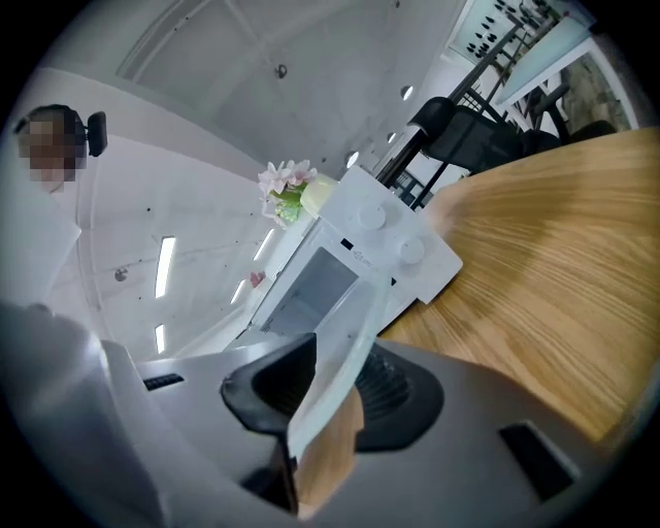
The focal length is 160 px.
Operator: how far is the point at (194, 212) from the point at (250, 337) in real life
Answer in m. A rough figure will do.
Robot: roughly 2.91 m
Operator: What's the depth to the point at (389, 258)? Answer in m. A rough figure will do.
Robot: roughly 0.23 m
Operator: Is the point at (194, 212) more than 0.9 m from where the picture was taken? (yes/no)
Robot: yes
Operator: quick check: the point at (391, 231) or the point at (206, 221) closer to cam?
Robot: the point at (391, 231)
Operator: Work out whether the point at (472, 222) or the point at (249, 266) is the more distant one.
Robot: the point at (249, 266)
Operator: Determine the distance from the point at (389, 258) to the point at (206, 221). Answer in m. A rough figure will do.
Robot: roughly 3.32 m
Operator: What distance separates the point at (250, 337) from the camera? Answer in m. A rough figure will do.
Robot: roughly 0.32 m
Operator: Measure the point at (391, 231) to the point at (472, 222), straight line. Answer in m. A rough figure will do.
Robot: roughly 0.23 m
